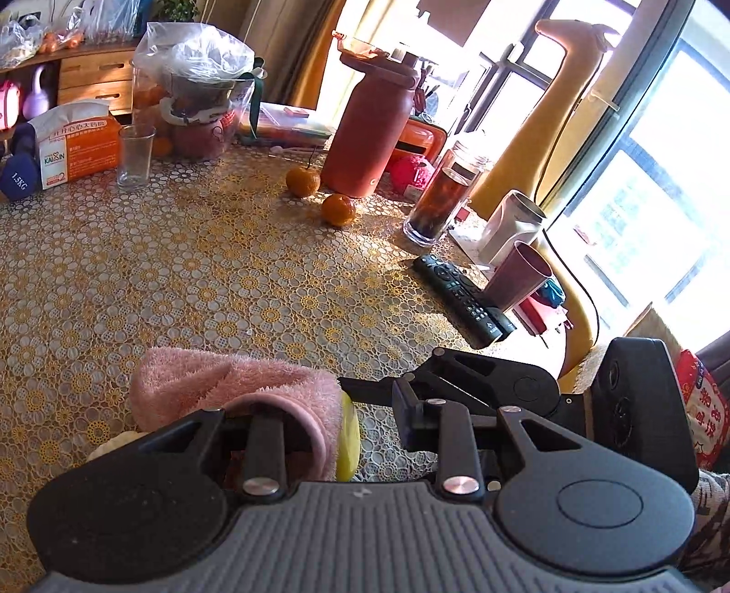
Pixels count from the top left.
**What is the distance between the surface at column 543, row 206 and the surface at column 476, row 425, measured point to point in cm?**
128.1 cm

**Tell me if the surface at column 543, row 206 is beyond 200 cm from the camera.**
no

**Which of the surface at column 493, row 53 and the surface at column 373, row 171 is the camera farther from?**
the surface at column 493, row 53

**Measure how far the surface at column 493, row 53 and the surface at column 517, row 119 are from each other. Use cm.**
62.4 cm

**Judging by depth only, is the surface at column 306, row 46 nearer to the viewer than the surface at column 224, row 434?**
no

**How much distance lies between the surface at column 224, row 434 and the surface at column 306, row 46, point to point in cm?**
170.3 cm

